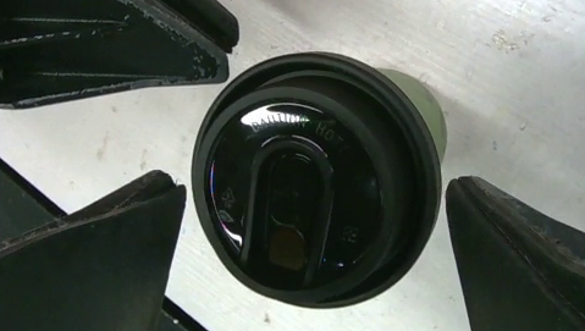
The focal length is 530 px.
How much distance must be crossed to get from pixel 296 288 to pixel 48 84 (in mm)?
106

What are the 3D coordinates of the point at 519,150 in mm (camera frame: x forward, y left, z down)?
(253, -111, -7)

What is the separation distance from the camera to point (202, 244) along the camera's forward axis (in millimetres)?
351

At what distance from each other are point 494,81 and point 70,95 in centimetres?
18.7

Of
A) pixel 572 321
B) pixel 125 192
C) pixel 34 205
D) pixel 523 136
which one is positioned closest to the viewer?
pixel 572 321

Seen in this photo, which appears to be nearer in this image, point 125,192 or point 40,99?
point 125,192

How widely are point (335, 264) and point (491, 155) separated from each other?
0.130 metres

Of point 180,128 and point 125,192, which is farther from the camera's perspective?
point 180,128

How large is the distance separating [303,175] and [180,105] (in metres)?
0.188

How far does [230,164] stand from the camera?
17.6 centimetres

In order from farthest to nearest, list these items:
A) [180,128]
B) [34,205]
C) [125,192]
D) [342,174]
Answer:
[34,205]
[180,128]
[342,174]
[125,192]

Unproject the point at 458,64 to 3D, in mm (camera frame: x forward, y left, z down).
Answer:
(255, -83, -50)

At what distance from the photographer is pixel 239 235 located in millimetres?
180

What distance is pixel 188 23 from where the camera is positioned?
0.560 ft

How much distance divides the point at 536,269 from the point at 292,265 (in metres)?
0.095

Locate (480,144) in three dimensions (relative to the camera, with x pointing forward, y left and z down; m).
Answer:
(0.261, -0.094, -0.011)

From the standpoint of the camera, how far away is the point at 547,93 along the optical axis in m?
0.241

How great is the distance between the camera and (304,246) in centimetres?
17.0

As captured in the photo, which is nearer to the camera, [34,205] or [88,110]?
[88,110]

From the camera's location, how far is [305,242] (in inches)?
6.69

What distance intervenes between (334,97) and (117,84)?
0.247 feet

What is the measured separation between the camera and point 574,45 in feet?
0.759

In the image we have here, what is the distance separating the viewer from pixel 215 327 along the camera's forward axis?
1.190 feet
